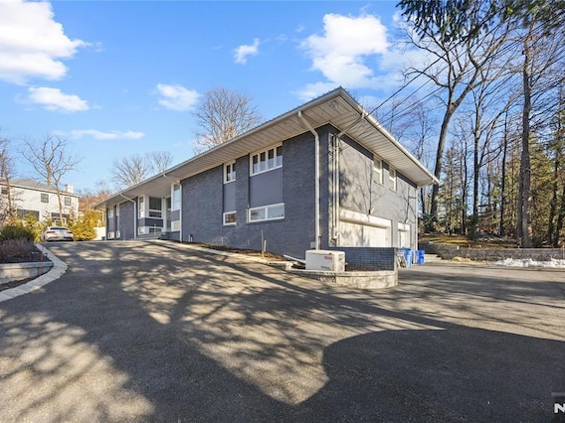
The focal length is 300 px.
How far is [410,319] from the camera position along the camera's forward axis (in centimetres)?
517

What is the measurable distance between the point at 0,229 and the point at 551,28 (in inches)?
578

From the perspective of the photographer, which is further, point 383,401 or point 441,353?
point 441,353

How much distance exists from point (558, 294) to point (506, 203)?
25.8 metres

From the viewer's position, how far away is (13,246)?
26.4 ft

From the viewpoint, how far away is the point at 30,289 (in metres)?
6.05

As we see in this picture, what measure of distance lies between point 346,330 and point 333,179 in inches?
260

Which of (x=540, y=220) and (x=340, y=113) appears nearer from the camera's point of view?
(x=340, y=113)

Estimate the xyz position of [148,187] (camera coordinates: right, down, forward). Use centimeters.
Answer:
(-894, -164, 2035)

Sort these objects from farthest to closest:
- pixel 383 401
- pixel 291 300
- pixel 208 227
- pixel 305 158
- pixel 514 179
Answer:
pixel 514 179 > pixel 208 227 > pixel 305 158 > pixel 291 300 > pixel 383 401

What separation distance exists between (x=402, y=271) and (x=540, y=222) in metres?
18.6

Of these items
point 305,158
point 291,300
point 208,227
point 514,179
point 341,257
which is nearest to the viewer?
point 291,300

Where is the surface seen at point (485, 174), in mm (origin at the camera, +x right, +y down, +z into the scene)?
(23015, -4228, 32385)

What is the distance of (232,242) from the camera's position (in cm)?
1384

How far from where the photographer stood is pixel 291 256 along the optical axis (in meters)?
10.8

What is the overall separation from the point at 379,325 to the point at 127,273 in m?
6.20

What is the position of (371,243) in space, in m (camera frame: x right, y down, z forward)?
(4.09, 1.47, 13.38)

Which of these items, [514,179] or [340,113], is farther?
[514,179]

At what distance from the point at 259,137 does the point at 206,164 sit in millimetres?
4763

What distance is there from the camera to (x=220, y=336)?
4.10m

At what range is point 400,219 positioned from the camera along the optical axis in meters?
16.6

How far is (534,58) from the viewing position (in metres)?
6.79

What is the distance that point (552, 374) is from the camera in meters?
3.01
